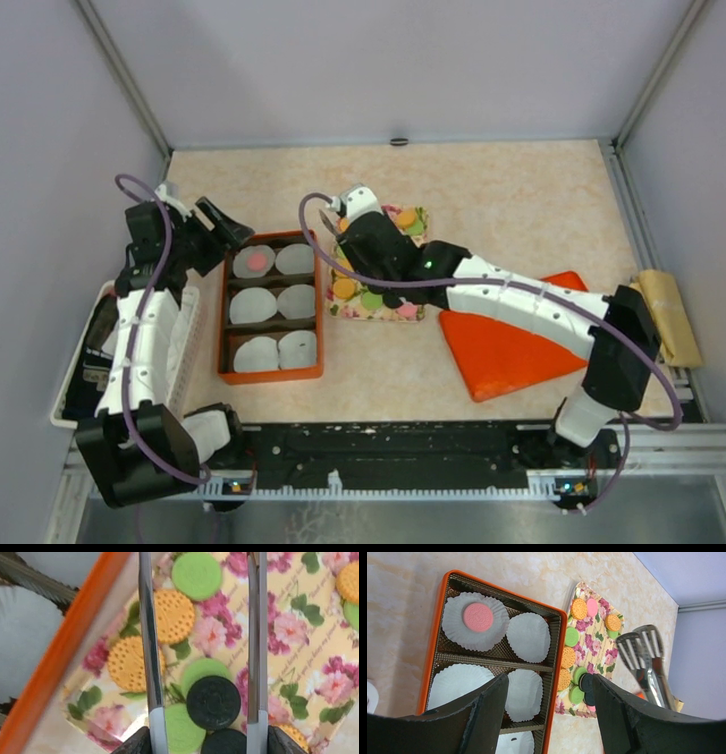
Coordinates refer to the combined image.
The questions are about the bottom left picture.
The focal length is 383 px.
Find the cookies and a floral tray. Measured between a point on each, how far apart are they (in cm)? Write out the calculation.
Cookies: at (213, 702), depth ~ 31.7 cm
Floral tray: at (328, 683), depth ~ 35.9 cm
Gap in the image plane ~ 10.8 cm
Depth gap = 35.9 - 31.7 = 4.2 cm
Total distance = sqrt(gap in the image plane**2 + depth gap**2) = sqrt(10.8**2 + 4.2**2) = 11.6 cm
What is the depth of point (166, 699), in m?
0.333
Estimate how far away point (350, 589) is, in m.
0.352
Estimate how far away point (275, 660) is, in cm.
35.0
